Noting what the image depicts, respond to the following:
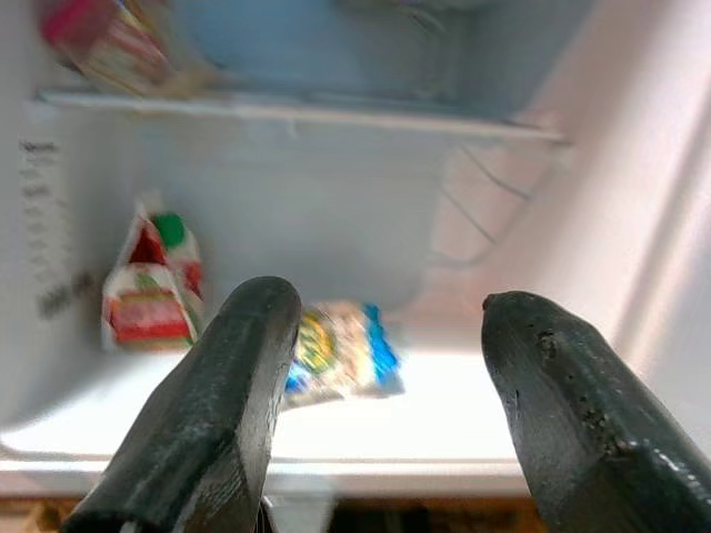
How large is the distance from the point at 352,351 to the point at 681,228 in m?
0.202

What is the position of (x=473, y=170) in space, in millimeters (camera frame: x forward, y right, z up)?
(366, 97, 75)

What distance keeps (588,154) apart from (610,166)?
23 millimetres

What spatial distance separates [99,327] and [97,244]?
0.059 metres

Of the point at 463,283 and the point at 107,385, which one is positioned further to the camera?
the point at 463,283

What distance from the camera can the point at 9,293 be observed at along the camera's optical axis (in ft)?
0.832

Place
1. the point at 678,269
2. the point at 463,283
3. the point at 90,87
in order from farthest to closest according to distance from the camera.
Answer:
the point at 463,283 → the point at 90,87 → the point at 678,269

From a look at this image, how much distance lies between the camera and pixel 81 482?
239 millimetres

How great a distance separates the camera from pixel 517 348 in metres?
0.080

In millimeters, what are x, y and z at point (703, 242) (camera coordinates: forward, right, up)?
(201, 157, 9)

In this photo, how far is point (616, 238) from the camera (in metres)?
0.246

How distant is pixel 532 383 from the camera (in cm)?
7.5

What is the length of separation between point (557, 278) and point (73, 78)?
335 mm

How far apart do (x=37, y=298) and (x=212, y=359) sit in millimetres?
274

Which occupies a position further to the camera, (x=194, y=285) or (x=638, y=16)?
(x=194, y=285)

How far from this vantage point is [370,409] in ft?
0.932

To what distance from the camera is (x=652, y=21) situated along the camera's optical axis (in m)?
0.226

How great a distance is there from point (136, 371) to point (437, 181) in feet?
0.884

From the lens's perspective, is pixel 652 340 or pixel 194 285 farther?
pixel 194 285

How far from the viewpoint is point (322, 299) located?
1.327 ft

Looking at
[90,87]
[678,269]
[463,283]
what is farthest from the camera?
[463,283]

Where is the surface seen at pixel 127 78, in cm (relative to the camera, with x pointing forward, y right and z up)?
(28.3, -14.5, 11.7)

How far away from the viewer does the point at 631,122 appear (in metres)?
0.239
